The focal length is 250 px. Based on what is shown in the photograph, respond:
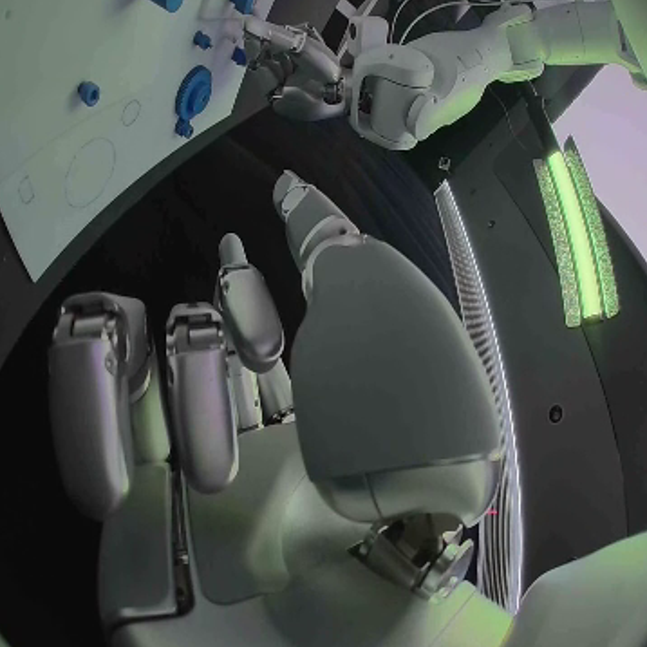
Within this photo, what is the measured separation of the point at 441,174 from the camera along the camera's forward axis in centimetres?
252.0

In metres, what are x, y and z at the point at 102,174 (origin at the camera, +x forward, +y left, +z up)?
(0.156, 0.217, 0.110)

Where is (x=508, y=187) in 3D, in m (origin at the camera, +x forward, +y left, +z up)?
(1.636, -1.639, 0.875)

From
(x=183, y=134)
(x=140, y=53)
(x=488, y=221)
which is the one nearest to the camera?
(x=140, y=53)

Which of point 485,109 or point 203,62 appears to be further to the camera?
point 485,109

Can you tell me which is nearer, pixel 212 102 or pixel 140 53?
pixel 140 53

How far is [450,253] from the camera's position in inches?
72.99

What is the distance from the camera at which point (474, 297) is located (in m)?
1.53

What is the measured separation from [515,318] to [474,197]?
47.97 inches

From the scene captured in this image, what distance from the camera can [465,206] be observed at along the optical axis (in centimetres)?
205.4

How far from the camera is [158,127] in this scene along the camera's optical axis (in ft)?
0.65

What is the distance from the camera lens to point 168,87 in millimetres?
173

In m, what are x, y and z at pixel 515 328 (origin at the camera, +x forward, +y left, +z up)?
(1.241, -1.174, -0.062)

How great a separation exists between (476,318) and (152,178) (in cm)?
173.9

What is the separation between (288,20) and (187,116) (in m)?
0.28

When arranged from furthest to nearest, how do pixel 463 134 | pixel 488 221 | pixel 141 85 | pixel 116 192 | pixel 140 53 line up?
pixel 463 134 → pixel 488 221 → pixel 116 192 → pixel 141 85 → pixel 140 53

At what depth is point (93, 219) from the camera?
0.18 metres

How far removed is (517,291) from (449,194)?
4.368ft

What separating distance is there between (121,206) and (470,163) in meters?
3.08

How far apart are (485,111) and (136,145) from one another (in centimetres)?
331.7

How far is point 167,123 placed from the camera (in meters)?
0.21

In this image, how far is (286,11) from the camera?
27.4 cm
